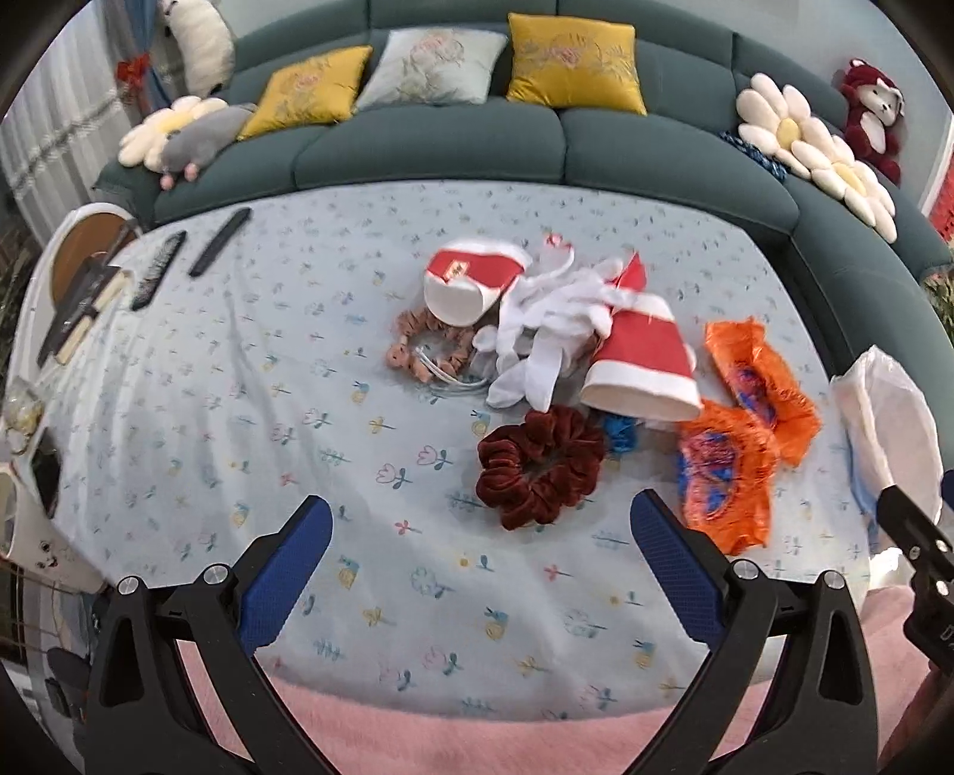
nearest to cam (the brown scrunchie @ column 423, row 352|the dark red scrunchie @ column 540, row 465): dark red scrunchie
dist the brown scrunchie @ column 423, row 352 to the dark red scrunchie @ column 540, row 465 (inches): 5
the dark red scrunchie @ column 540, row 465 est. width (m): 0.06
